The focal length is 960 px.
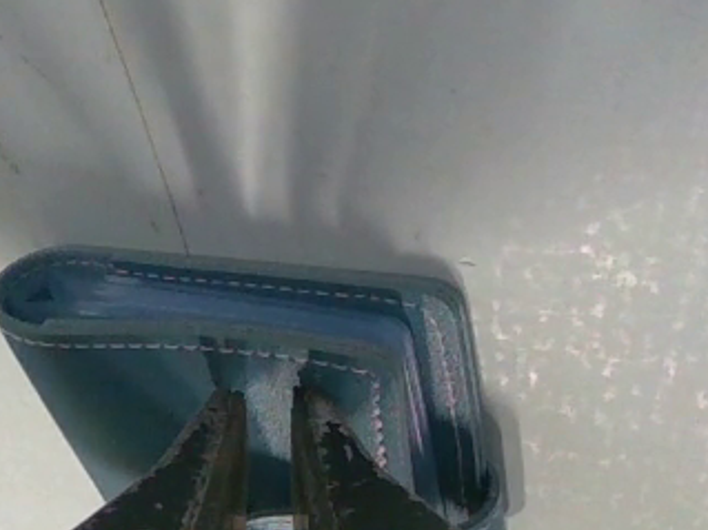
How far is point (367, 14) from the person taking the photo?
0.111 meters

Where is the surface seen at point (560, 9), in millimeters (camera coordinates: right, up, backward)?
(21, 27, -103)

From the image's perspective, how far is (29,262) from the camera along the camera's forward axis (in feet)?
0.518

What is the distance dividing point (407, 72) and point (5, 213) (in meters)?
0.082

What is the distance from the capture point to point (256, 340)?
0.475 ft

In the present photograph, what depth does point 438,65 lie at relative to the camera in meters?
0.113

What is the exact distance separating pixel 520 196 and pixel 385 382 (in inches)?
1.45

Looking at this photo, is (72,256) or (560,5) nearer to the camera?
(560,5)

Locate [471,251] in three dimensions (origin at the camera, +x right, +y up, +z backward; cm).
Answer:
(1.6, 0.2, -13.1)

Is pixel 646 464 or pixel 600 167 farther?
pixel 646 464

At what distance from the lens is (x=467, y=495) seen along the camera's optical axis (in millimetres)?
161

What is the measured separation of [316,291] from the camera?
14.4 centimetres

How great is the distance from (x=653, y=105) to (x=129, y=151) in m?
0.073

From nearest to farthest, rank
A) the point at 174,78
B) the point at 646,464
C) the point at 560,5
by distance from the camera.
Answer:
the point at 560,5, the point at 174,78, the point at 646,464

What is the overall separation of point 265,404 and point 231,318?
0.017 meters

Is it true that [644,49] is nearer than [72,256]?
Yes

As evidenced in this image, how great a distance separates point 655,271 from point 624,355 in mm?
17

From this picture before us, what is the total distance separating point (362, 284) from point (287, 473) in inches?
1.62

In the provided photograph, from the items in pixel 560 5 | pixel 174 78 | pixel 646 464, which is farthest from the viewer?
pixel 646 464

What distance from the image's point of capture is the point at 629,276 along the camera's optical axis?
12.5 cm

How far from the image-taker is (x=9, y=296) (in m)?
0.156

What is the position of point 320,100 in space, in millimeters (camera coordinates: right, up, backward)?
(-4, 21, -122)

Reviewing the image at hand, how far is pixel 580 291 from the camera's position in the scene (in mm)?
130
